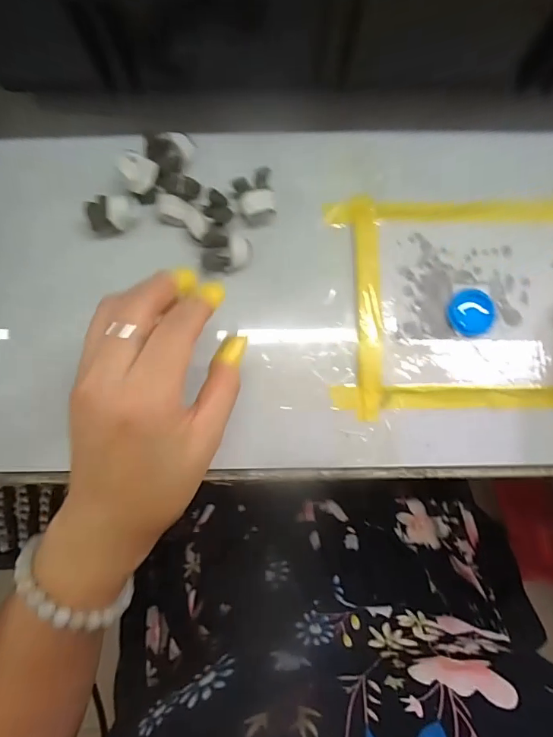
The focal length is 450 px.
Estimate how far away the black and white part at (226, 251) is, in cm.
28.1
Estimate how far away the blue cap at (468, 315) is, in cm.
28.4
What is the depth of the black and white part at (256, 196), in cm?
28.5
